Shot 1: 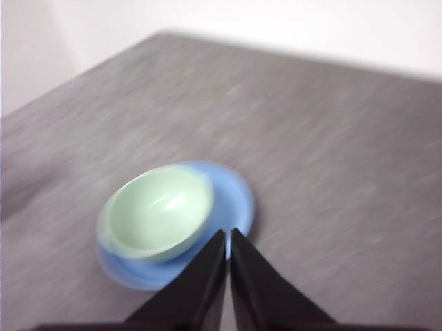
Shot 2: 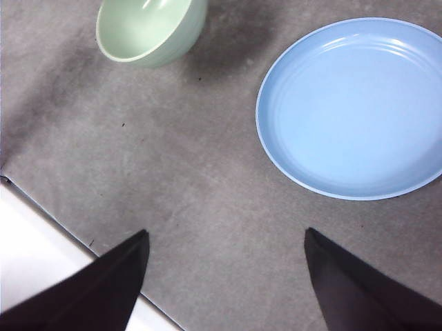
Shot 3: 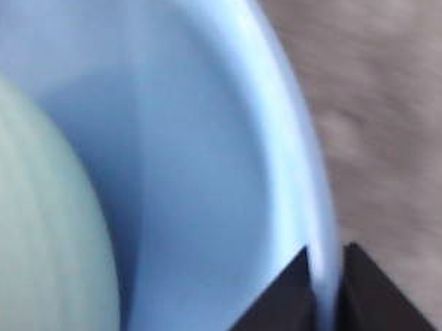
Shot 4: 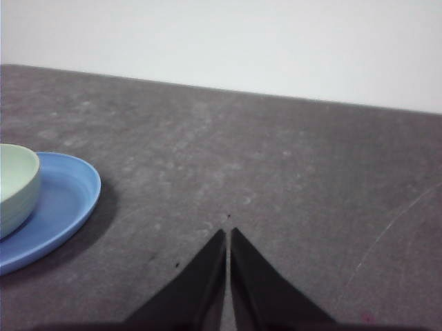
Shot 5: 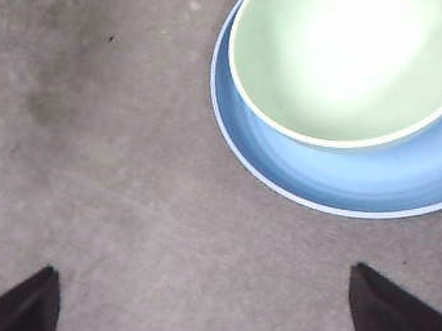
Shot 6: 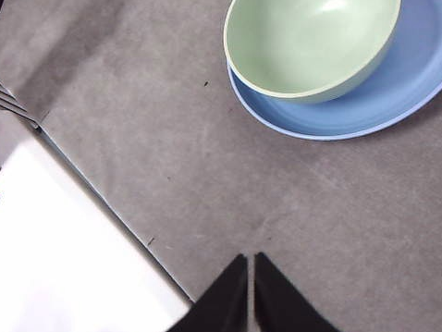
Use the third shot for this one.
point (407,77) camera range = 19.2 centimeters
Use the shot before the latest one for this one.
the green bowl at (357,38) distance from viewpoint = 38.5 centimeters
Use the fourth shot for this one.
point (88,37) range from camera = 76.0 centimeters
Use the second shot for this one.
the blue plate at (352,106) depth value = 32.7 centimeters
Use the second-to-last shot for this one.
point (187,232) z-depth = 36.4 centimeters
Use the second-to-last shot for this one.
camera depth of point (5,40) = 46.2 centimeters
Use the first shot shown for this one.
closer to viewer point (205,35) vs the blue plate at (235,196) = the blue plate at (235,196)
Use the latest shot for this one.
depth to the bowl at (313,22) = 36.6 centimeters
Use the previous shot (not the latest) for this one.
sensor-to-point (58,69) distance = 43.7 centimeters
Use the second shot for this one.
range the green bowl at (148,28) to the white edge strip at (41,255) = 31.8 centimeters
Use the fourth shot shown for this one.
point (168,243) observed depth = 29.7 centimeters
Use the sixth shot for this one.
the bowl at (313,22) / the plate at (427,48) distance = 10.0 centimeters
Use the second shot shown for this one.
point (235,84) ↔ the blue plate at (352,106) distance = 14.0 centimeters
